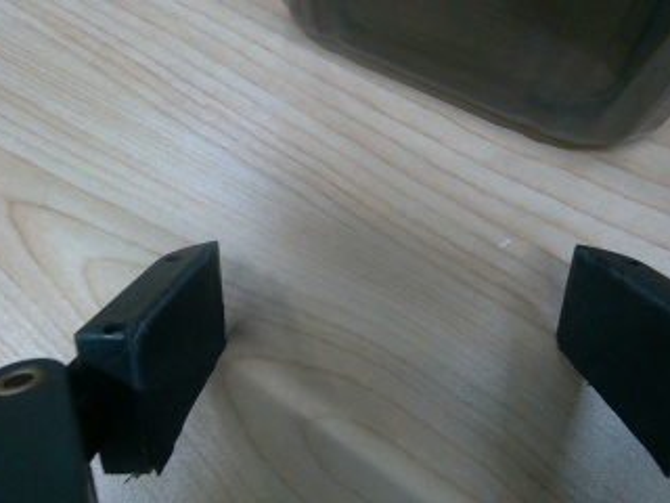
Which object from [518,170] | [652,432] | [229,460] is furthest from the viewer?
[518,170]

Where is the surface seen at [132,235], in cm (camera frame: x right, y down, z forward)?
(-5.1, -0.4, 11.7)

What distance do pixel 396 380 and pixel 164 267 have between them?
5.3cm

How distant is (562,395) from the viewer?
95 millimetres

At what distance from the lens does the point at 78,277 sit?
112 mm

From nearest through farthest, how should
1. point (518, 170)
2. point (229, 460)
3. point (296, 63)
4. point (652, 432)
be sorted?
1. point (652, 432)
2. point (229, 460)
3. point (518, 170)
4. point (296, 63)

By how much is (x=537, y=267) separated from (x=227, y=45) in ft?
0.389

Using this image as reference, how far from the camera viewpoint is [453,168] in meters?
0.124

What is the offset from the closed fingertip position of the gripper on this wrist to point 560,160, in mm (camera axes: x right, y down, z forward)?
(51, -32, 12)

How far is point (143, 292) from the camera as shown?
0.232 feet

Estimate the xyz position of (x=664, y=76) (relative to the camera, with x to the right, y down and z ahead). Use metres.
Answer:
(0.076, -0.040, 0.102)

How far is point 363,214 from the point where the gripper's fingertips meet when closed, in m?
0.017

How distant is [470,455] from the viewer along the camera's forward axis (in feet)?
0.295

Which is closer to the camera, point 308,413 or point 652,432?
point 652,432

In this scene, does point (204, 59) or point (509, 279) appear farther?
point (204, 59)

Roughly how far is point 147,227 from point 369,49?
0.277 feet

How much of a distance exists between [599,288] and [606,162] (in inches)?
2.46

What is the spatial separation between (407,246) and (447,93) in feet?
0.179

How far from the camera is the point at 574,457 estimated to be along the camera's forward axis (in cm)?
8.9

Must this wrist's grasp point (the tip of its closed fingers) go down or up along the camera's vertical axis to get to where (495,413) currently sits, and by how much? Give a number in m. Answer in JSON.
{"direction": "down", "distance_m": 0.027}

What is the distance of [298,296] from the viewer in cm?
10.7

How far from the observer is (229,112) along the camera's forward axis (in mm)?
136

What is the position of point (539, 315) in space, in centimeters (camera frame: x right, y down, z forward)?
(4.7, 1.5, 10.3)

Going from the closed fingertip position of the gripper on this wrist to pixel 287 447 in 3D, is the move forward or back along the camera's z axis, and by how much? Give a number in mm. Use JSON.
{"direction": "back", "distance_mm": 20}

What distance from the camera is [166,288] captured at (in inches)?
2.81

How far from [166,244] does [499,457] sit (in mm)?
90
